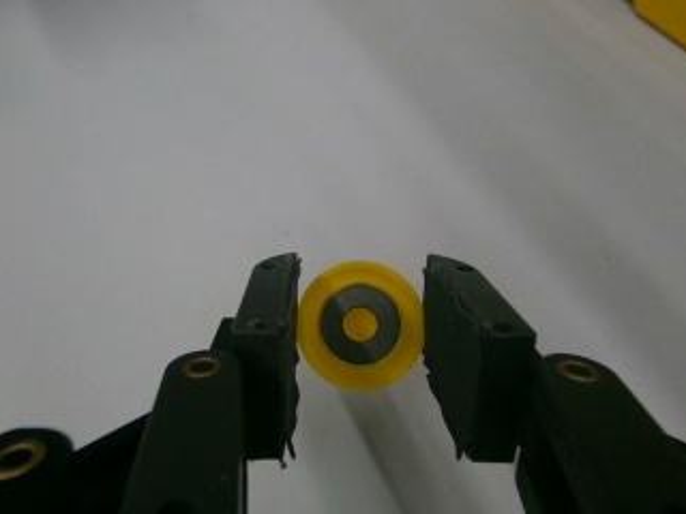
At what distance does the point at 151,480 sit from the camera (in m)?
0.047

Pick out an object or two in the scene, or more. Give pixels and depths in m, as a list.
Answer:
- small yellow wheel [361,324]: 0.086 m

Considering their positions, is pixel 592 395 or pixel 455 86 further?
pixel 455 86

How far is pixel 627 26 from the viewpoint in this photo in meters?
0.204

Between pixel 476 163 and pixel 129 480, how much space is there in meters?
0.155

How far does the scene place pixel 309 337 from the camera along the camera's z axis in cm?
8.6

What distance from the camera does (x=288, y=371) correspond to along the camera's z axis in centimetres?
7.8

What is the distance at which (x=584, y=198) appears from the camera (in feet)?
0.538

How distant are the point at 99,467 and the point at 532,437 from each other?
2.36 inches

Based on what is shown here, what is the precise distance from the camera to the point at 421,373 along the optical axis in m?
0.137

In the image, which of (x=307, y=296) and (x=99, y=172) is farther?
(x=99, y=172)

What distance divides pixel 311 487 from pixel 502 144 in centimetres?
13.4

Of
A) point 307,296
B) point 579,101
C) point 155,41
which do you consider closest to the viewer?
point 307,296

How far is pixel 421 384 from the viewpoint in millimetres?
136

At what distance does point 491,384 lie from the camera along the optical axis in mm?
71

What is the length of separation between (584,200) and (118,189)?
16.8cm

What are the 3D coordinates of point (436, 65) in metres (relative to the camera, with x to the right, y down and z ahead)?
(0.039, -0.080, 0.198)

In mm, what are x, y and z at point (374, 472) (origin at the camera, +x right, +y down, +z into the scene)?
(8, 58, 125)
